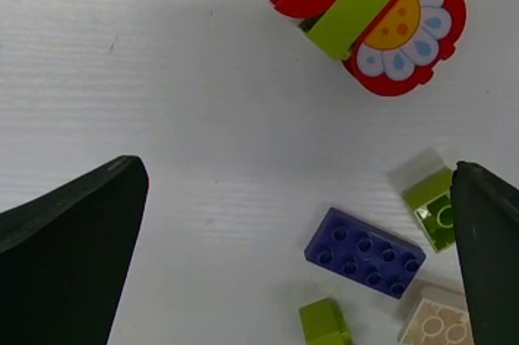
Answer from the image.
<question>Is the purple brick near (348,247) more than 5cm wide, edge to edge?</question>
<answer>No</answer>
